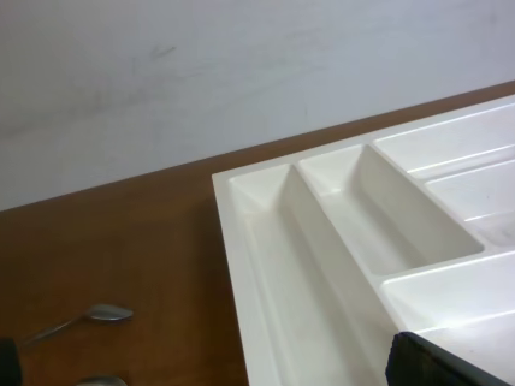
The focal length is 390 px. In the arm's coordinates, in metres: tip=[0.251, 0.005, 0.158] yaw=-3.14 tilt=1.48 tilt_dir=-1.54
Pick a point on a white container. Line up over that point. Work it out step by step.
White container: pixel (407, 229)
Spot straight below the gripper: below the image
Offset right in the image ≈ 0.147 m
Offset up in the image ≈ 0.236 m
Image right, in the arm's axes = (cos(yaw), sin(yaw)) = (cos(-3.14), sin(-3.14)) = (-1.000, -0.002)
Image up, in the arm's axes = (-sin(yaw), cos(yaw)) = (0.002, -1.000)
Move = offset right × image right + offset up × image up = 0.147 × (-1.000, -0.002) + 0.236 × (0.002, -1.000) = (-0.147, -0.236) m
Goal = tip + move = (0.251, 0.005) + (-0.147, -0.236) = (0.104, -0.231) m
Length of the move = √((-0.147)² + (-0.236)²) = 0.278 m
Lined up to begin with (within 0.02 m)? 0.278 ≥ 0.02, so no
